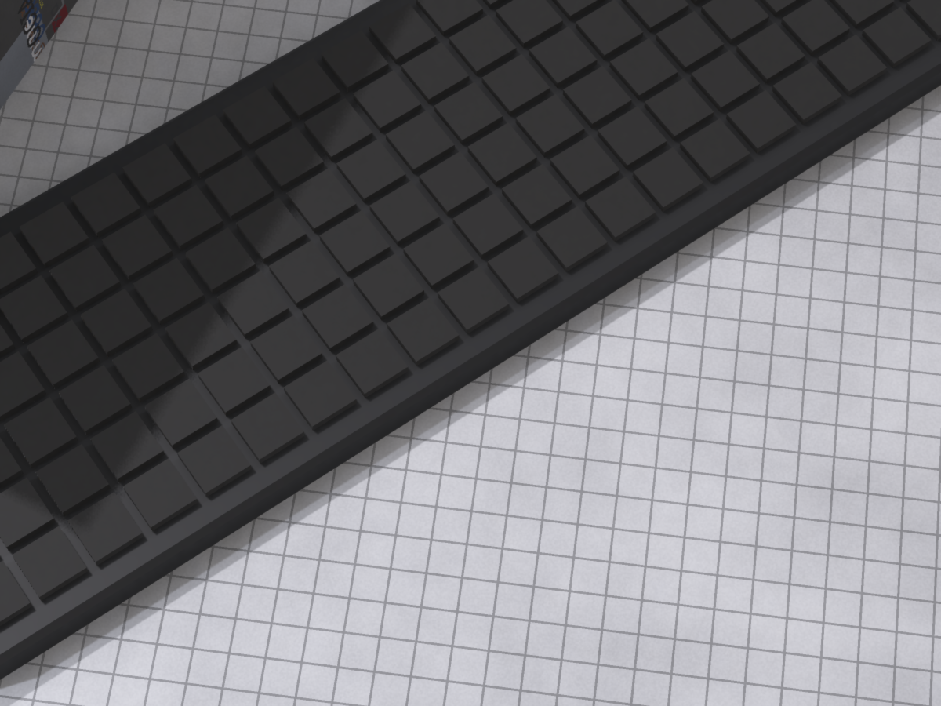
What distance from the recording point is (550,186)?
707 millimetres

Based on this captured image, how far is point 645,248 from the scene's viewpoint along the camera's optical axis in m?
0.701

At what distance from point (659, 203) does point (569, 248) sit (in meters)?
0.033

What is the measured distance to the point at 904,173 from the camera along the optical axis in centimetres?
72.9

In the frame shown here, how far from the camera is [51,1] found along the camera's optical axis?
0.740m

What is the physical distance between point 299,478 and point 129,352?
0.217 feet

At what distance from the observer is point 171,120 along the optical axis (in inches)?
28.46

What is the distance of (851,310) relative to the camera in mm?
707

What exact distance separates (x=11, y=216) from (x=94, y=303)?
1.67 inches

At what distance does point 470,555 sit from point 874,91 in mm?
206

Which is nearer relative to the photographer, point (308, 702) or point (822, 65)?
point (308, 702)

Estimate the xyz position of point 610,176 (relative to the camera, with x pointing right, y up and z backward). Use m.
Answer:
(0.045, 0.057, -0.709)

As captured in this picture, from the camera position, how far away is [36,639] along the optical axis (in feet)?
2.116

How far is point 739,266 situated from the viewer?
2.342 feet

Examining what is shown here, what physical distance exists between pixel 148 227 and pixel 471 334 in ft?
0.355

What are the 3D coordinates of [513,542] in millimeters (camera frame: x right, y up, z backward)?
(13, -57, -672)

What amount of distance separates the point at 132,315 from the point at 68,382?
2.9 centimetres

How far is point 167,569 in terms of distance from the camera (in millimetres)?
662

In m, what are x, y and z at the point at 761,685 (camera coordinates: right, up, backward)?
(0.086, -0.098, -0.652)

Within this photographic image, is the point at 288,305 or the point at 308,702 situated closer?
the point at 308,702
